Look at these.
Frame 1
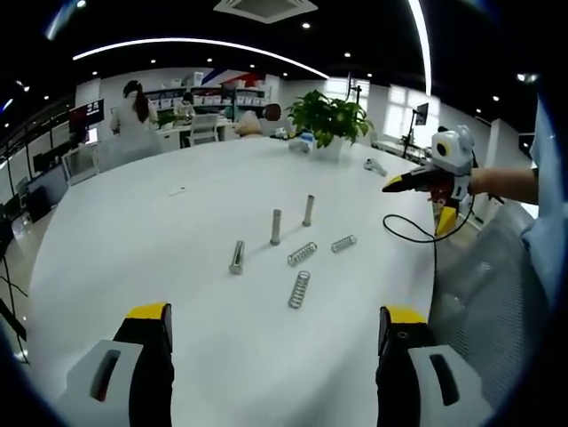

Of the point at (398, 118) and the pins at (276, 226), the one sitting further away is the point at (398, 118).
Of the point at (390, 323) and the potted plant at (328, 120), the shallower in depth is the point at (390, 323).
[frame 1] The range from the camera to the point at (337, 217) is 15.1 in.
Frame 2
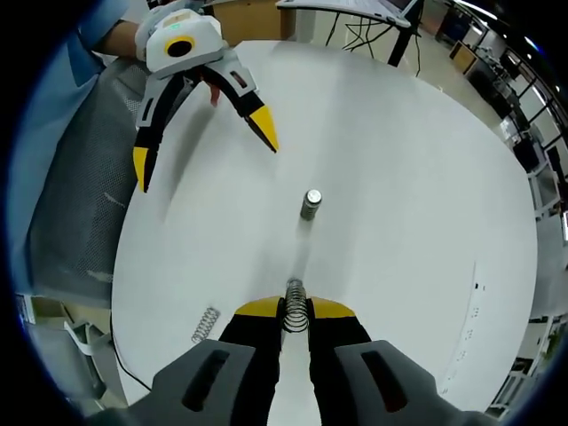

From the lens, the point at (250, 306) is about 3.8 in away.
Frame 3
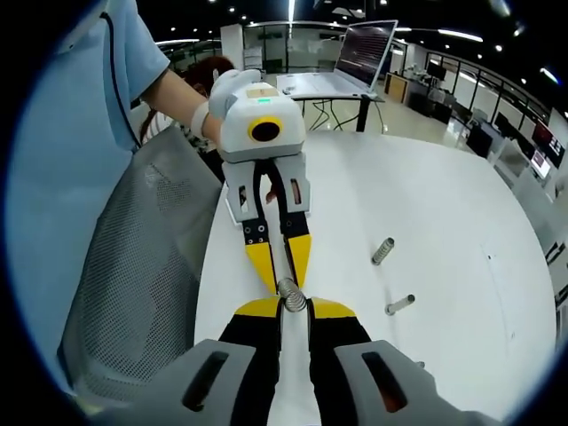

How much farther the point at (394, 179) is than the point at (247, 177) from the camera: 8.7 in.
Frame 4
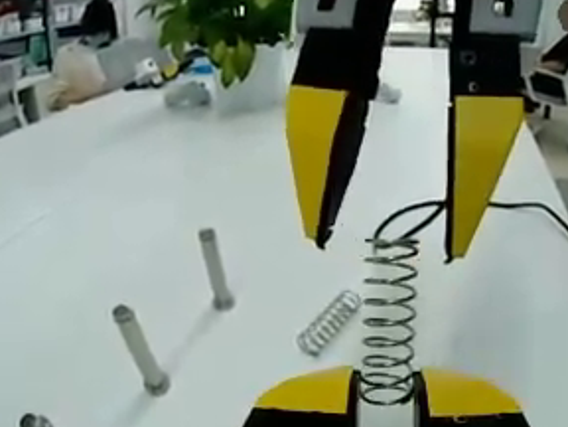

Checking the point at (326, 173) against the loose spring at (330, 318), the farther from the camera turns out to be the loose spring at (330, 318).
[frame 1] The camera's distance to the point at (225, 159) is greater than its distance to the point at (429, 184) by 17.8 in.
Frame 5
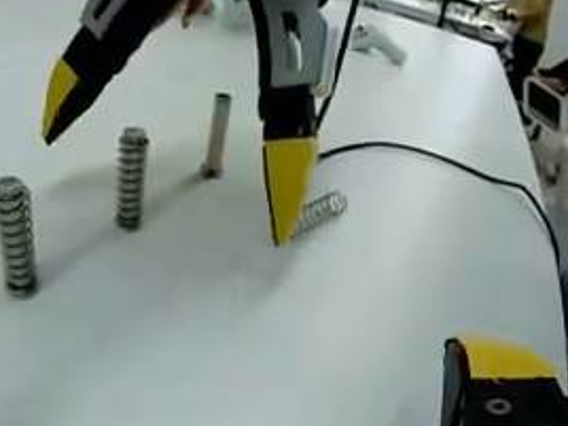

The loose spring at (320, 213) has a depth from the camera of 11.2 in.
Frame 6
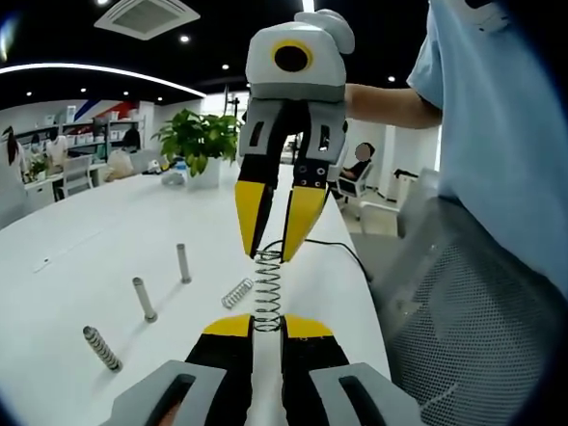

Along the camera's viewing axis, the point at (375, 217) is 119.2 in out.
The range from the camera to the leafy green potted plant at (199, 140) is 26.6 in.
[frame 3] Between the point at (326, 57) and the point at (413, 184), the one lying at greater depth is the point at (326, 57).
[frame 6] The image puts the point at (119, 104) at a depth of 150.4 in.
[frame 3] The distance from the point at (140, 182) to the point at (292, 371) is 13.1 in.
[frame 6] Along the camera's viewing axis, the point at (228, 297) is 8.8 in out.
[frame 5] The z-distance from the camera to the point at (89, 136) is 12.6 in.
